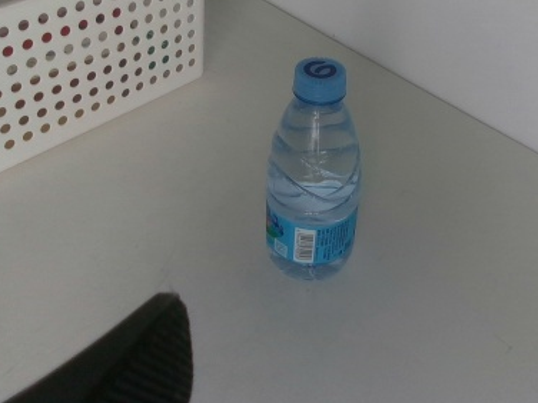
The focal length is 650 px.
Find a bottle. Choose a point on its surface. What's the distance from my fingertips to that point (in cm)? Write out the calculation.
Where the fingertips would meet: pixel (376, 341), depth ≈ 11.9 cm
Bottle: pixel (312, 163), depth ≈ 40.5 cm
Forward = object depth − fingertip depth = 40.5 − 11.9 = 28.6 cm
Right of the fingertips ≈ -2.2 cm
Down from the fingertips ≈ -3.5 cm
Straight-line distance = √(forward² + right² + down²) = √(28.6² + (-2.2)² + (-3.5)²) = 28.9 cm
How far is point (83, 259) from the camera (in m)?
0.47
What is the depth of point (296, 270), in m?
0.46
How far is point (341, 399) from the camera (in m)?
0.40
